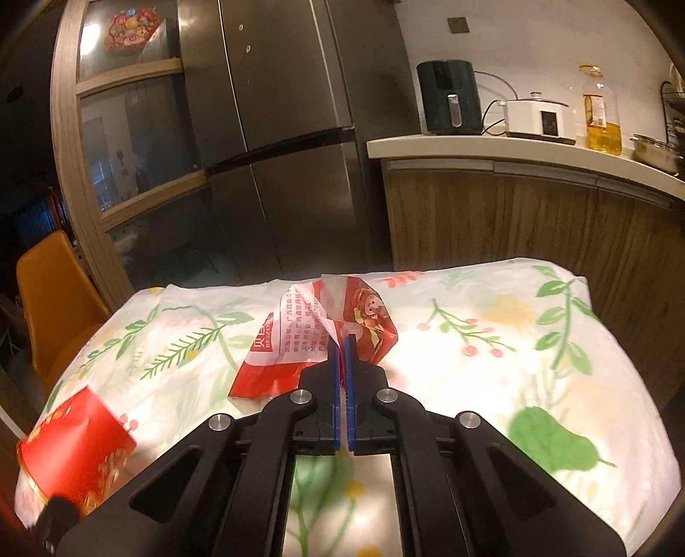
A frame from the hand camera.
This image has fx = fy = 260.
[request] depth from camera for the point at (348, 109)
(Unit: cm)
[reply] 58.3 cm.
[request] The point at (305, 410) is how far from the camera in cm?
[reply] 7.2 cm.
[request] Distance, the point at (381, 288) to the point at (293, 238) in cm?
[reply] 57.7 cm.
